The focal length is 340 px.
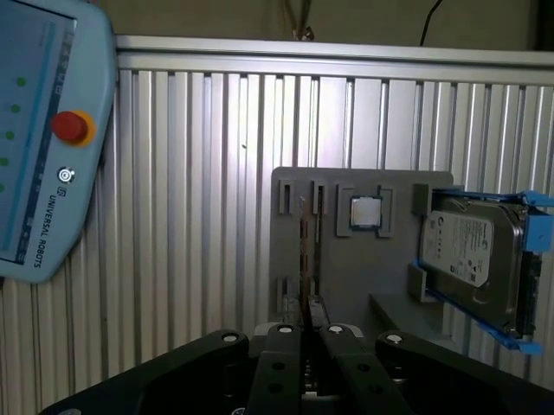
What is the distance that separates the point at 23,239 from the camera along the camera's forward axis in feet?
1.171

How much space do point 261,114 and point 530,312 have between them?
0.302 metres

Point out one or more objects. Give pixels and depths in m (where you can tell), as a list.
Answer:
- blue teach pendant (44, 137): 0.348 m
- small square chip (365, 213): 0.373 m
- grey holder (346, 277): 0.392 m
- ram (305, 259)

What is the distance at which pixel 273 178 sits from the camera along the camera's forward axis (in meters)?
0.382

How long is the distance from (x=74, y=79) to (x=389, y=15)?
92.5 centimetres

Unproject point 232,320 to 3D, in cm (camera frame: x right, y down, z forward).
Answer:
(-5.3, 12.8, 40.2)

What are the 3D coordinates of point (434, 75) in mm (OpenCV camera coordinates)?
(175, -152, 379)

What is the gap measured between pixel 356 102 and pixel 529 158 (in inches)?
8.34

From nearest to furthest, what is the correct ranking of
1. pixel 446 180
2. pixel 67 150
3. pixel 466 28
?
pixel 67 150, pixel 446 180, pixel 466 28

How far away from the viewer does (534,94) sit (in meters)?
0.383

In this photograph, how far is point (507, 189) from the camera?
1.288 feet

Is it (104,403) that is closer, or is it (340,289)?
(104,403)

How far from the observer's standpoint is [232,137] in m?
0.382

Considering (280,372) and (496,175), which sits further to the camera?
(496,175)

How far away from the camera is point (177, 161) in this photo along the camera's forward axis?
383mm

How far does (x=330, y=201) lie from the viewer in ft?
1.247

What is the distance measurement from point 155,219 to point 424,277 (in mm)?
301

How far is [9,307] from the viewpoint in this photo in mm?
396
